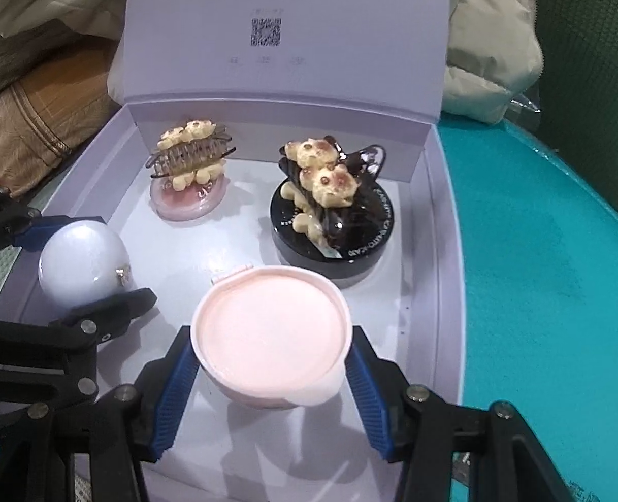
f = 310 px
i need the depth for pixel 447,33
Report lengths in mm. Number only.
142
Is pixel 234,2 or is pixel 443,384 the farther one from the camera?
pixel 234,2
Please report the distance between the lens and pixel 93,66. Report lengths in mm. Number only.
215
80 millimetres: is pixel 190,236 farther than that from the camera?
yep
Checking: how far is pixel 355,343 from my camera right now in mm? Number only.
106
